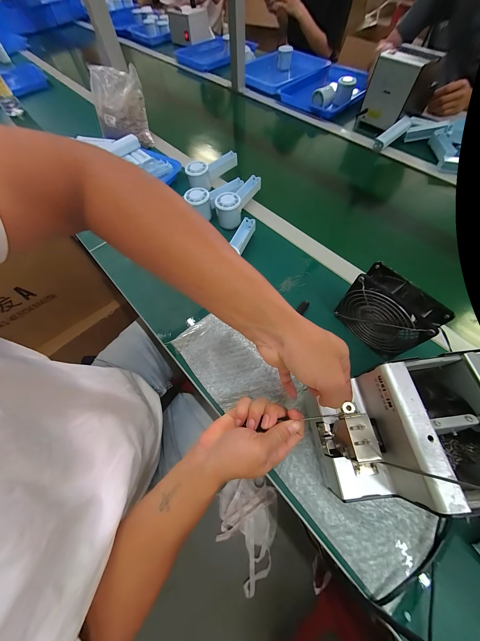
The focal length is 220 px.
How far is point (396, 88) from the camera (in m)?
0.601
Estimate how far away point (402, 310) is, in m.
0.321
